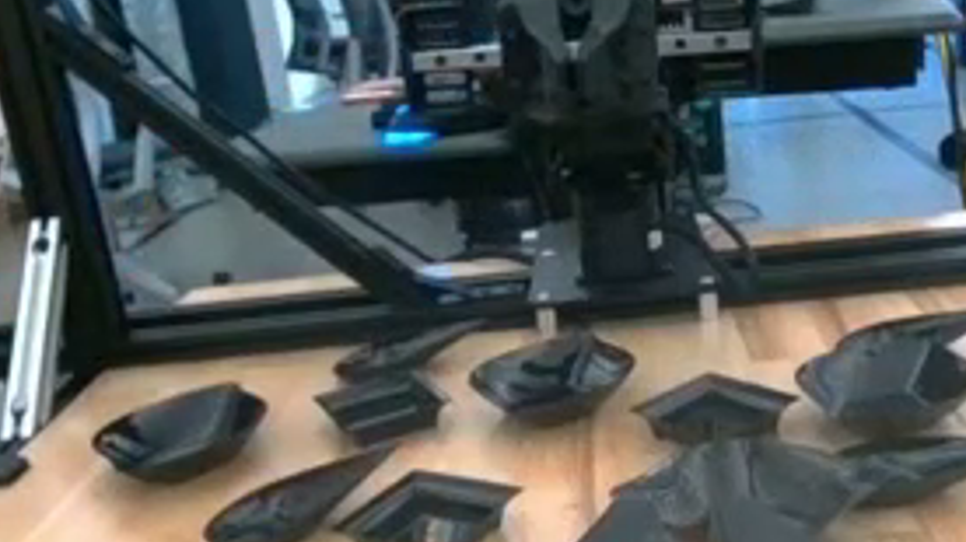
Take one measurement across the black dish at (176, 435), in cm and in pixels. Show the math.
Real size ≈ 8.4 cm
Opposite edges: (109, 464), (263, 406)
Size in pixels = sqrt((263 - 109)^2 + (464 - 406)^2) = 165 px
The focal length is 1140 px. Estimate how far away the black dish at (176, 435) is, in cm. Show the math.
Distance = focal length * real size / size in pixels = 1140 * 8.4 / 165 = 58.0 cm
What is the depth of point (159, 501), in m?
0.573
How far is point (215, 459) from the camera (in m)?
0.608
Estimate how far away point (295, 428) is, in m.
0.644
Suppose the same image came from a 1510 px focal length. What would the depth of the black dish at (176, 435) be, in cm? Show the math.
Distance = focal length * real size / size in pixels = 1510 * 8.4 / 165 = 76.9 cm
